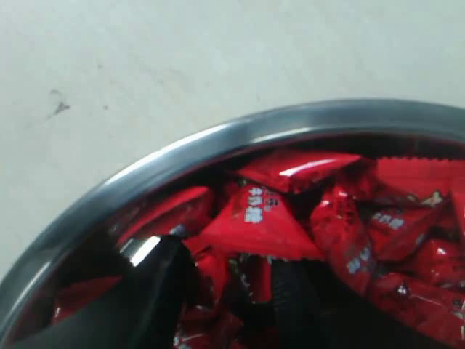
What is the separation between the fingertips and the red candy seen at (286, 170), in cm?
4.1
